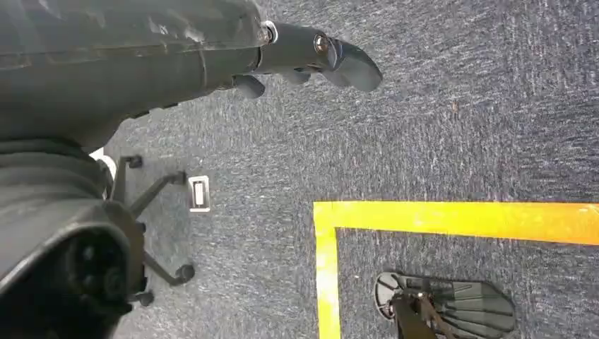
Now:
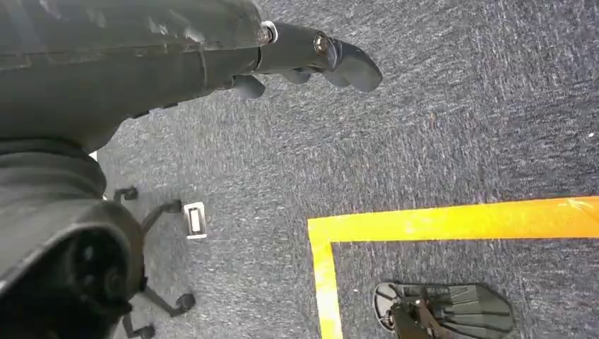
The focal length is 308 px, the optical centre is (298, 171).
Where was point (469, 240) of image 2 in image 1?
[479, 237]
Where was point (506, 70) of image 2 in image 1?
[540, 63]
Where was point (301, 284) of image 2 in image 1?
[301, 266]
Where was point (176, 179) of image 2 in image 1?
[182, 150]
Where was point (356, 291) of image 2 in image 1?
[357, 277]
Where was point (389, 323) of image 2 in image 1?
[389, 312]
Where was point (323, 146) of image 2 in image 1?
[335, 129]
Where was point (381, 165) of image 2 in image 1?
[394, 154]
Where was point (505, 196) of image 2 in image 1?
[522, 196]
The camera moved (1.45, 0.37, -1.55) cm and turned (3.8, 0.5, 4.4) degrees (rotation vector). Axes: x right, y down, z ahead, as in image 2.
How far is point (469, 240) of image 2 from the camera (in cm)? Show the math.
Same point in image 1: (479, 237)
Lens distortion: small
Corrected for the turn = (479, 237) rotated by (-3.8, -0.5, -4.4) degrees = (483, 244)
Parallax in x = 483 − 469 = 14 px
Pixels from centre = 483 − 298 = 185 px
Depth = (focal length × move right − pixels from centre × move ahead) / parallax = (308 × 1.45 − 185 × (-1.55)) / 14 = (446.6 − (-286.75)) / 14 = 733.35 / 14 = 52.4 cm
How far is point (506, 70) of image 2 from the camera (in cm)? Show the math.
Same point in image 1: (540, 63)
Lens distortion: small
Corrected for the turn = (540, 63) rotated by (-3.8, -0.5, -4.4) degrees = (522, 69)
Parallax in x = 522 − 506 = 16 px
Pixels from centre = 522 − 298 = 224 px
Depth = (focal length × move right − pixels from centre × move ahead) / parallax = (308 × 1.45 − 224 × (-1.55)) / 16 = (446.6 − (-347.2)) / 16 = 793.8 / 16 = 49.6 cm
